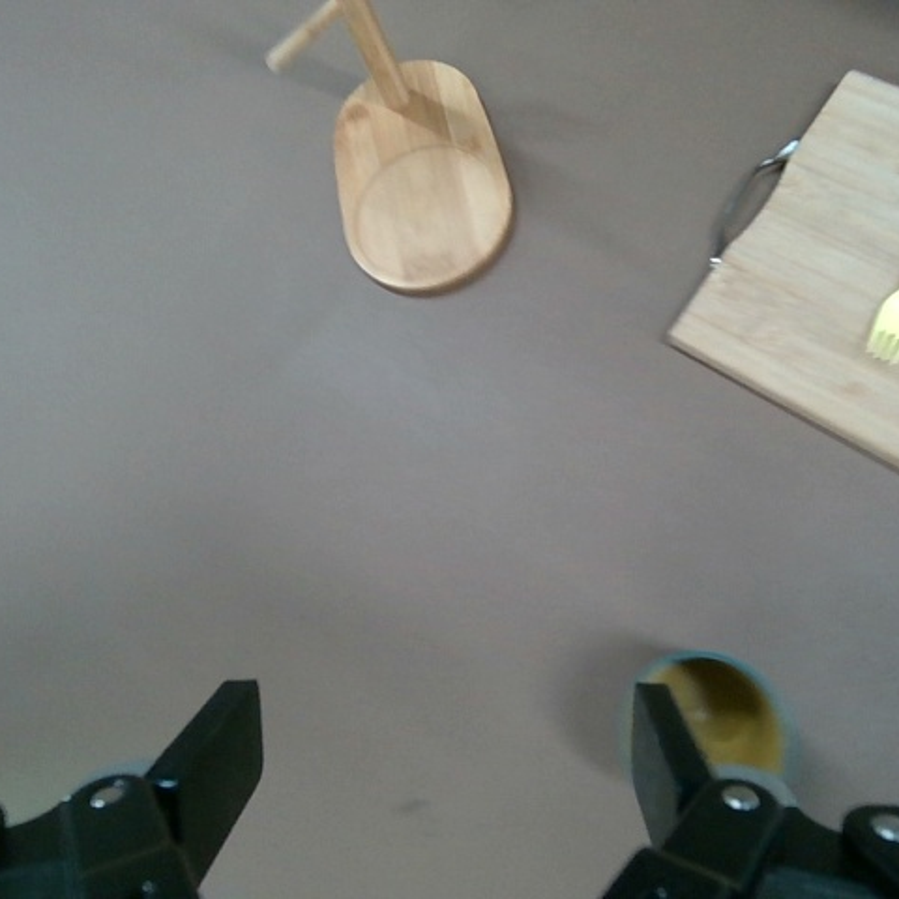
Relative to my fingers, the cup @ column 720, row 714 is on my right.
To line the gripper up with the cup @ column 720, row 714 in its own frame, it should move 148 millimetres to the right and 116 millimetres down.
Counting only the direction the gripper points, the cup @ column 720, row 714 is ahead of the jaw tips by 262 millimetres.
